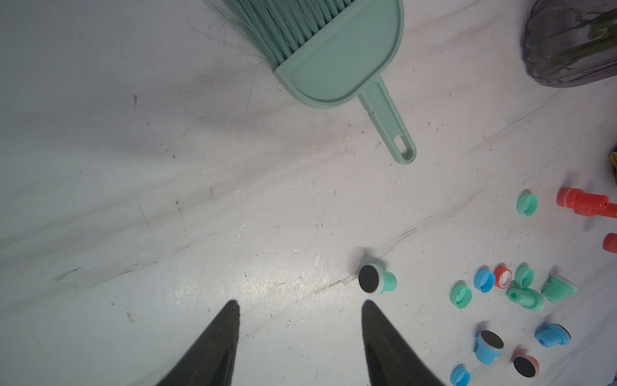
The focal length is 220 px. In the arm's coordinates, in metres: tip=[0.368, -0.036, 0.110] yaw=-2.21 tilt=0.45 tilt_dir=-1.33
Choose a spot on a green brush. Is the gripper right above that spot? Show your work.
Green brush: pixel (328, 43)
Going straight down, the gripper lands at: (271, 239)
Error right in the image ≈ 0.045 m
Error up in the image ≈ 0.144 m
Image right, in the arm's axes = (cos(yaw), sin(yaw)) = (cos(-2.21), sin(-2.21)) = (-0.597, -0.803)
Image up, in the arm's axes = (-sin(yaw), cos(yaw)) = (0.803, -0.597)
Move = error right * image right + error up * image up = 0.045 * (-0.597, -0.803) + 0.144 * (0.803, -0.597) = (0.089, -0.122) m
New position = tip + move = (0.368, -0.036) + (0.089, -0.122) = (0.457, -0.158) m
Length of the move = sqrt(0.089^2 + (-0.122)^2) = 0.151 m
Lined up (within 0.02 m)? 0.151 >= 0.02, so no
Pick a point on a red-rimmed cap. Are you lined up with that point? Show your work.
Red-rimmed cap: pixel (502, 272)
Going straight down, the gripper lands at: (271, 239)
Error right in the image ≈ 0.296 m
Error up in the image ≈ -0.074 m
Image right, in the arm's axes = (cos(yaw), sin(yaw)) = (cos(-2.21), sin(-2.21)) = (-0.597, -0.803)
Image up, in the arm's axes = (-sin(yaw), cos(yaw)) = (0.803, -0.597)
Move = error right * image right + error up * image up = 0.296 * (-0.597, -0.803) + (-0.074) * (0.803, -0.597) = (-0.236, -0.194) m
New position = tip + move = (0.368, -0.036) + (-0.236, -0.194) = (0.132, -0.230) m
Length of the move = sqrt((-0.236)^2 + (-0.194)^2) = 0.306 m
Lined up (within 0.02 m)? 0.306 >= 0.02, so no
